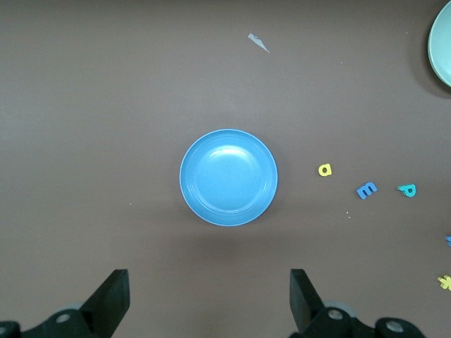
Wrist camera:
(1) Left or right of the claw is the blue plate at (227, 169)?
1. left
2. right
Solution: 2
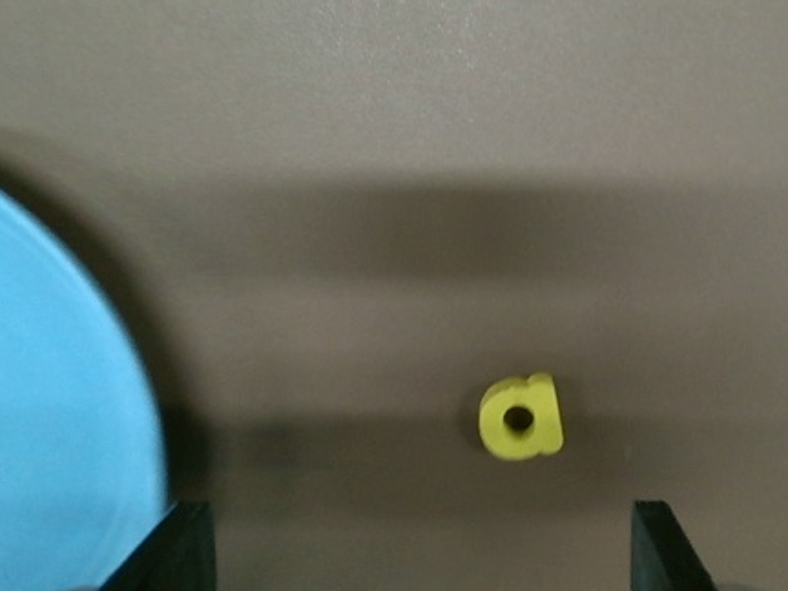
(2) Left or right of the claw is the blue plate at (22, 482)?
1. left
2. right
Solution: 1
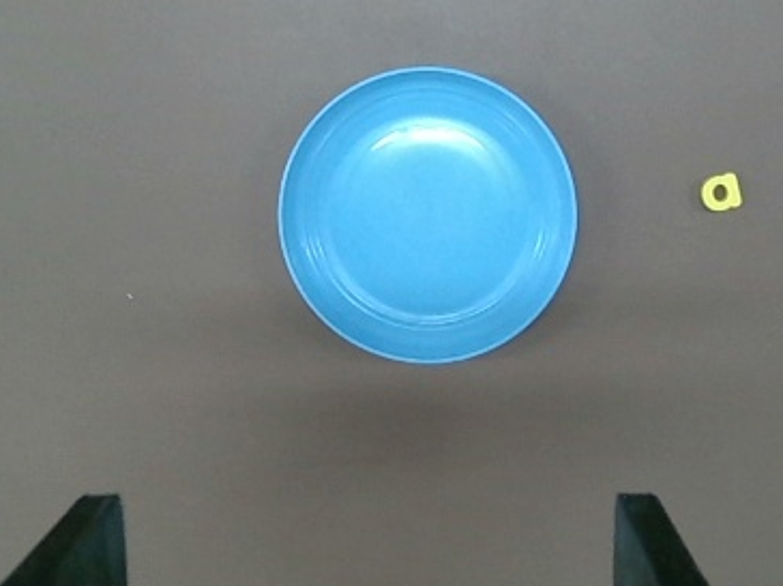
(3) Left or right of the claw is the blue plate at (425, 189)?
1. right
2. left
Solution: 1
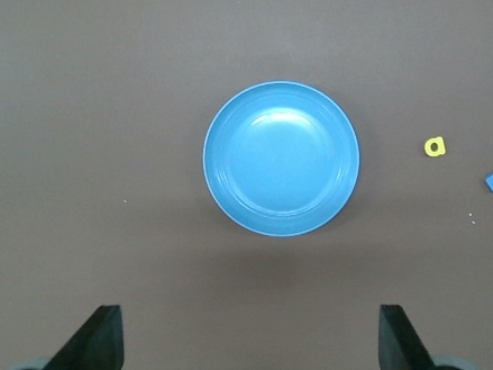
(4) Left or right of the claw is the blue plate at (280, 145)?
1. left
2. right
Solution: 2
